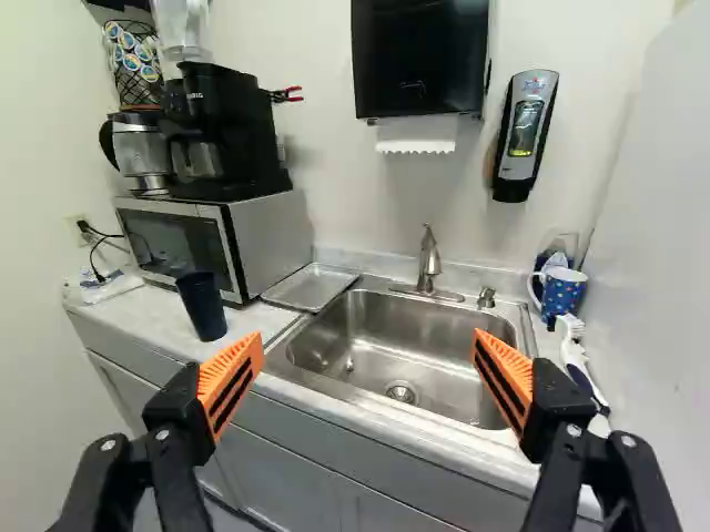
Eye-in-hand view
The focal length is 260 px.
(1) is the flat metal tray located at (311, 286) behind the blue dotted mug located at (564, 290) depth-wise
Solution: yes
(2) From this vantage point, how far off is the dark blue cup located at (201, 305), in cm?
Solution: 61.2 cm
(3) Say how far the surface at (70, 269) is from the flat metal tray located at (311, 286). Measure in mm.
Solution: 792 mm
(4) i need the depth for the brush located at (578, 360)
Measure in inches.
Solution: 21.8 in
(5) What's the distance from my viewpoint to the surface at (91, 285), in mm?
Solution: 841 mm
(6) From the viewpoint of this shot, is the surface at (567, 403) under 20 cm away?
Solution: yes
